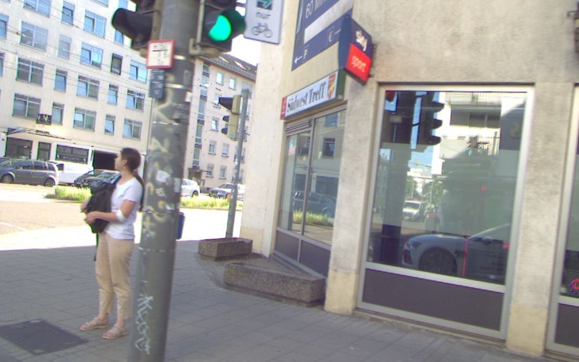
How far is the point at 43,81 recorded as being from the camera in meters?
45.3

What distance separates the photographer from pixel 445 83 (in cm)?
580

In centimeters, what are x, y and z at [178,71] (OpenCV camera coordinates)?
(-81, -76, 392)

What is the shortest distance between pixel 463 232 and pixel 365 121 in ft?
5.33

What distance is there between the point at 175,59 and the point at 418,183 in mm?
3208

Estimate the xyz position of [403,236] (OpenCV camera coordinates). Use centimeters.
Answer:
(132, 62, 623)

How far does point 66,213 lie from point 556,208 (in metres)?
14.8

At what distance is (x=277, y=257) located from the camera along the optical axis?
34.1ft

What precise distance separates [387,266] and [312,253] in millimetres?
2455

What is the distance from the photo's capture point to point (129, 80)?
174 ft

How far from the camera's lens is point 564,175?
17.1 ft

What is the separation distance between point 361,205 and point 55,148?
152 feet

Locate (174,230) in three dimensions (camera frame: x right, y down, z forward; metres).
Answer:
(-0.85, 0.36, 3.97)

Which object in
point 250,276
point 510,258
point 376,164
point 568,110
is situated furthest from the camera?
point 250,276

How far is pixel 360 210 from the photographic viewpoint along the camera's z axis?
6180 mm

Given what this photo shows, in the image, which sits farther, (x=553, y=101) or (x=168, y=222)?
(x=553, y=101)

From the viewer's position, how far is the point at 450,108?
637cm

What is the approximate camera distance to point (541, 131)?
531 cm

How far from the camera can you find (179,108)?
3.94m

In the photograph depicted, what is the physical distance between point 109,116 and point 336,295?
161 ft

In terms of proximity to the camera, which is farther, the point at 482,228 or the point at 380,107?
the point at 380,107

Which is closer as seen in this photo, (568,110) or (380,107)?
(568,110)

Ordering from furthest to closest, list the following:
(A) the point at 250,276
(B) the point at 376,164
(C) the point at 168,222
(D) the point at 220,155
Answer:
1. (D) the point at 220,155
2. (A) the point at 250,276
3. (B) the point at 376,164
4. (C) the point at 168,222
